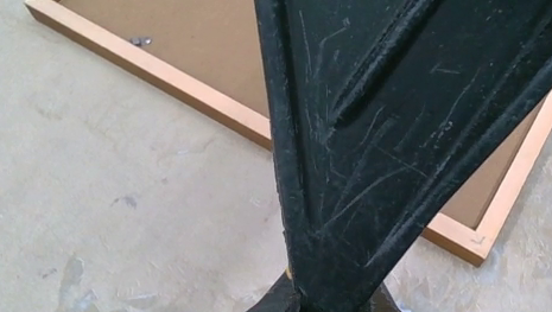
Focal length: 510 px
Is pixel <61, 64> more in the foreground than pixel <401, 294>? No
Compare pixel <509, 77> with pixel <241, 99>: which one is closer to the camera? Pixel <509, 77>
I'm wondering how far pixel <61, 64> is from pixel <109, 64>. About 0.040 m
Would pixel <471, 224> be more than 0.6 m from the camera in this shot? No
